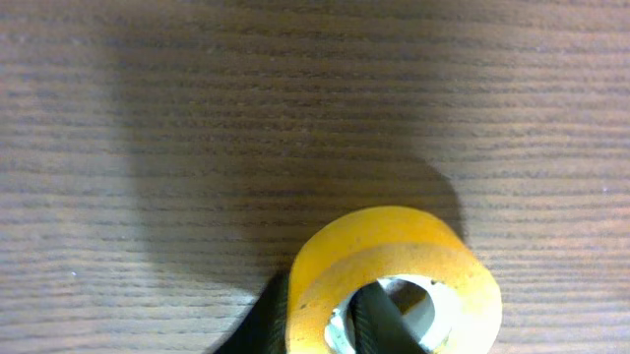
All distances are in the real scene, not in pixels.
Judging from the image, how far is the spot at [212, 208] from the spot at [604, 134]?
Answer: 11 cm
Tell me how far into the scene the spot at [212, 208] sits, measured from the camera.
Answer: 9 cm
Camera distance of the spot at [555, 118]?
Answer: 9 cm
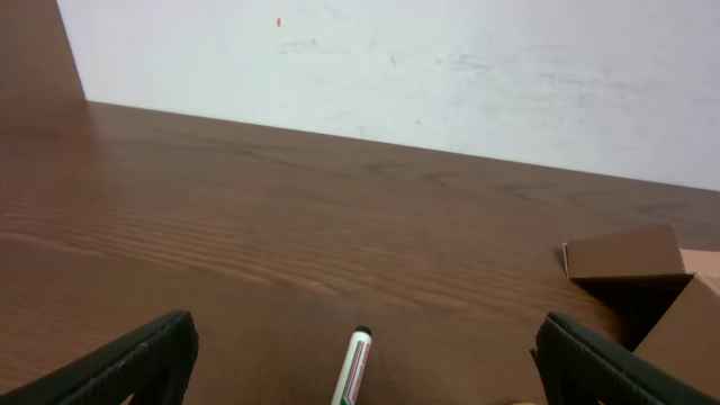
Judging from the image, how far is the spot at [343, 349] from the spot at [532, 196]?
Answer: 37 cm
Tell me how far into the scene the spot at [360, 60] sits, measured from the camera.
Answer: 56 cm
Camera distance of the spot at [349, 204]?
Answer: 45 cm
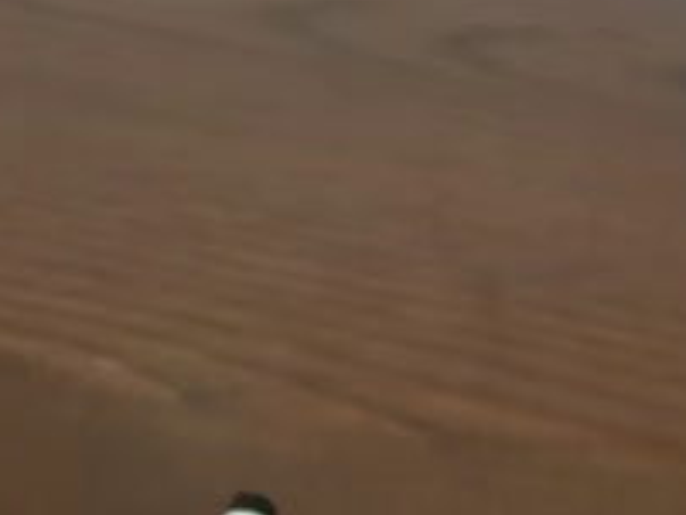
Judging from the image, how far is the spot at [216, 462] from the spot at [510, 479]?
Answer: 8 cm
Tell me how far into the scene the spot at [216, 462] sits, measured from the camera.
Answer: 32 cm
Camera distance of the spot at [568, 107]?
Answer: 50 cm
